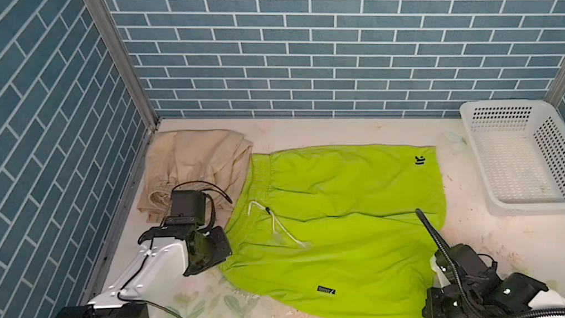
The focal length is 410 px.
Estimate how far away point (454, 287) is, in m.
0.687
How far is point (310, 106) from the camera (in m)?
1.260
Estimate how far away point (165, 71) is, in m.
1.160
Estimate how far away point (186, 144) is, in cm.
113.9
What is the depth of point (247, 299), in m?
0.895
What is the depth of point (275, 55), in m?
1.115
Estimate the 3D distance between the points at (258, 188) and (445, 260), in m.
0.555
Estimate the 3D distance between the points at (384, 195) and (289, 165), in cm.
26.5
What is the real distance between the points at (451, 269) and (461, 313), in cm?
8.9
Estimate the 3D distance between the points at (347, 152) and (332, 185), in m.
0.120
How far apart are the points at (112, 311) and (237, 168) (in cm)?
66.0
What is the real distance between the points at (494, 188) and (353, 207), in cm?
34.1
